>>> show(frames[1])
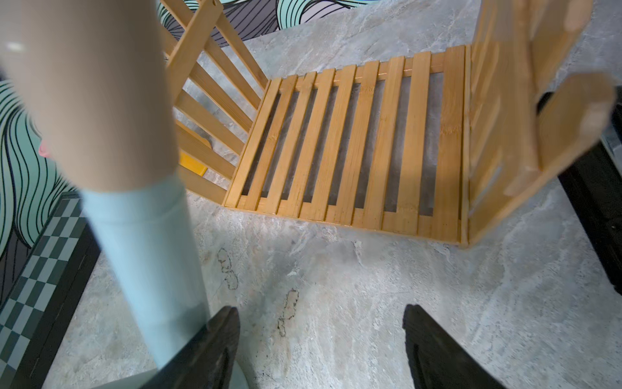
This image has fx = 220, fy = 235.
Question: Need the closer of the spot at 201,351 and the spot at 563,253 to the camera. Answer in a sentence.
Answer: The spot at 201,351 and the spot at 563,253 differ in depth, and the closer of them is the spot at 201,351.

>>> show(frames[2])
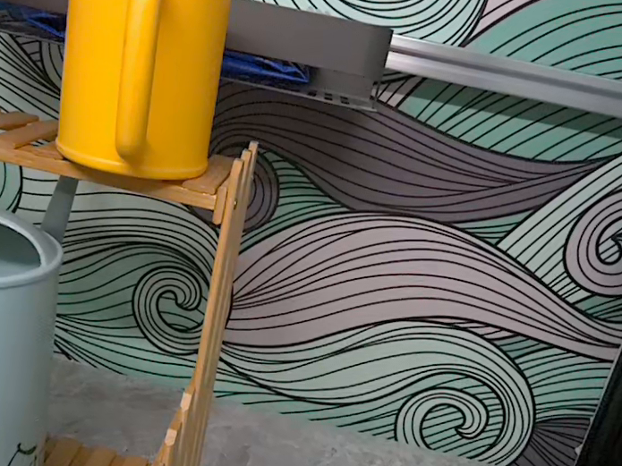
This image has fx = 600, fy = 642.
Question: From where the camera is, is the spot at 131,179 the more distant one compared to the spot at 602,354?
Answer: nope

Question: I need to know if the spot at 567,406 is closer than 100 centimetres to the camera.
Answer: yep

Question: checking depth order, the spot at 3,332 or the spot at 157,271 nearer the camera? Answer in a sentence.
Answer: In the depth comparison of the spot at 3,332 and the spot at 157,271, the closer one is the spot at 3,332.

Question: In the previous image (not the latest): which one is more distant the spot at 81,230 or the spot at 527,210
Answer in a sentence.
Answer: Between the spot at 81,230 and the spot at 527,210, the object deeper in the scene is the spot at 81,230.

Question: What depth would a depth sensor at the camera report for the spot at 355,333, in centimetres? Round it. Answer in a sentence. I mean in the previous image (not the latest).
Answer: The spot at 355,333 sits 20 centimetres from the camera.

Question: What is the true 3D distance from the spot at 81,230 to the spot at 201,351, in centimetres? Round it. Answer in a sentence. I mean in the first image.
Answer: The distance from the spot at 81,230 to the spot at 201,351 is 48 centimetres.

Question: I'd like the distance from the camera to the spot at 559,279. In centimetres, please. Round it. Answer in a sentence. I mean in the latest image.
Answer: As far as I can tell, the spot at 559,279 is 66 centimetres from the camera.

